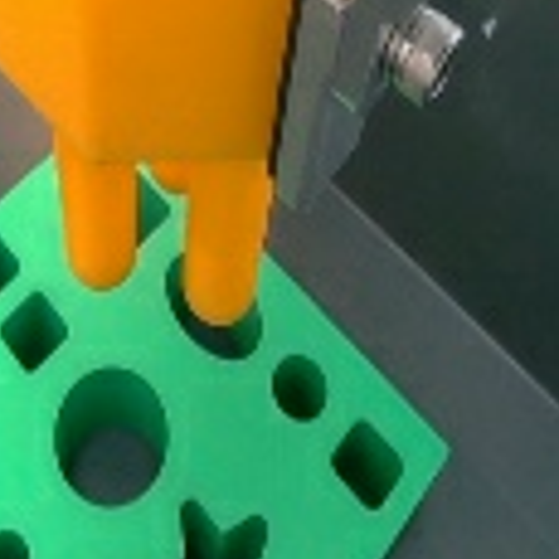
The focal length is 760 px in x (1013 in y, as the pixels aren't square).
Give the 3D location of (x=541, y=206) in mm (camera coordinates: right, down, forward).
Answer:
(129, -29, 409)

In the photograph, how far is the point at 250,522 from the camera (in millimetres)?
349

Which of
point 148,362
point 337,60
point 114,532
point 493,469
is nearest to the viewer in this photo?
point 337,60

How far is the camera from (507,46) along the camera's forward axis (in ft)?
1.255

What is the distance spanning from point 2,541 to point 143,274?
0.120 metres

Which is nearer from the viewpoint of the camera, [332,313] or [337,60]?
[337,60]

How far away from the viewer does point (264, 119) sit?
137mm

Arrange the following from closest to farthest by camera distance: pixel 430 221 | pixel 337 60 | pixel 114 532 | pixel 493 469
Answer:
pixel 337 60
pixel 114 532
pixel 493 469
pixel 430 221

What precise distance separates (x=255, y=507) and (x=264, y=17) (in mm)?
250

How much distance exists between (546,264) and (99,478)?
0.803 ft

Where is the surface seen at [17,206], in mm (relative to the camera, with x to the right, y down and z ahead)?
(-142, -29, 394)

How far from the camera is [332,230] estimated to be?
481 mm

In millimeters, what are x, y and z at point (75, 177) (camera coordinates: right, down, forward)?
(-47, -17, 168)

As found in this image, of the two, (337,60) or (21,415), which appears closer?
(337,60)

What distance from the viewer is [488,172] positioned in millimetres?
421

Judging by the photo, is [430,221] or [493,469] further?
[430,221]

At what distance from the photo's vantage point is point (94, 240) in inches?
7.16

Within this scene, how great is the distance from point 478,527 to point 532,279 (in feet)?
0.330

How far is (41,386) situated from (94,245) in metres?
0.189

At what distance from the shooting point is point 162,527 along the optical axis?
1.103 feet

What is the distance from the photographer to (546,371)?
0.451 m

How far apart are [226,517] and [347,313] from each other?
0.145 m

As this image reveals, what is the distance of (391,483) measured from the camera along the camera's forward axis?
0.379m
